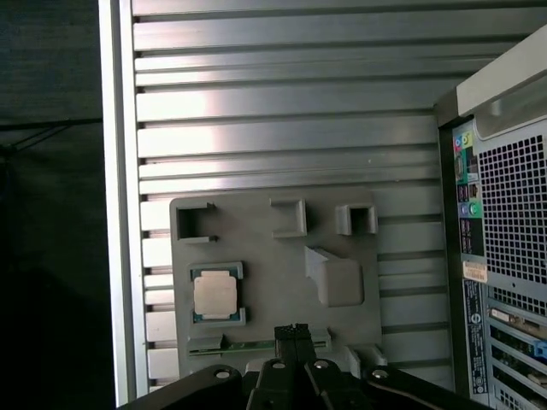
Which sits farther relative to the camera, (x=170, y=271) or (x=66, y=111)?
(x=66, y=111)

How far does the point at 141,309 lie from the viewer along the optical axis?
1.198 ft

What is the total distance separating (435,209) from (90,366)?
4.261 feet

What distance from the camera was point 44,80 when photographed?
1.23m

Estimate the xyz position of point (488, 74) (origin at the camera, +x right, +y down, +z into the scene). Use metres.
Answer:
(0.178, -0.110, 0.276)

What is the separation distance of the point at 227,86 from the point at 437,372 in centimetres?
39.1

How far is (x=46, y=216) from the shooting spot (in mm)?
1200

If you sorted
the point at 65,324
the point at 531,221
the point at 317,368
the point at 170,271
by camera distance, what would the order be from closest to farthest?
the point at 317,368, the point at 531,221, the point at 170,271, the point at 65,324

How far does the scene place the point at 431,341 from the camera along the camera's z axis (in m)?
0.37

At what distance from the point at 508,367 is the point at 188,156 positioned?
38.4 centimetres

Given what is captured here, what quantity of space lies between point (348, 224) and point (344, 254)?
52mm

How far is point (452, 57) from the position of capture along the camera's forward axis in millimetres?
381

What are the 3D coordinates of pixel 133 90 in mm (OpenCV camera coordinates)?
(-152, -131, 372)

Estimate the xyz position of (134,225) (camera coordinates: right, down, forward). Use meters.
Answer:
(-0.149, 0.018, 0.368)

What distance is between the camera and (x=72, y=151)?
121.6 centimetres

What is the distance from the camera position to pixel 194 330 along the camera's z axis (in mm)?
357

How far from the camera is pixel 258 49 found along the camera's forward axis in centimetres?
37.7

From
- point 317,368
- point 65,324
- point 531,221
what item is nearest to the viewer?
point 317,368

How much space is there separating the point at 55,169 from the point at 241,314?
1167 mm

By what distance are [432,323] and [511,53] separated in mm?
270

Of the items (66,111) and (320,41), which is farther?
(66,111)

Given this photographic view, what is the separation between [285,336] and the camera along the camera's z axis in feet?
0.50
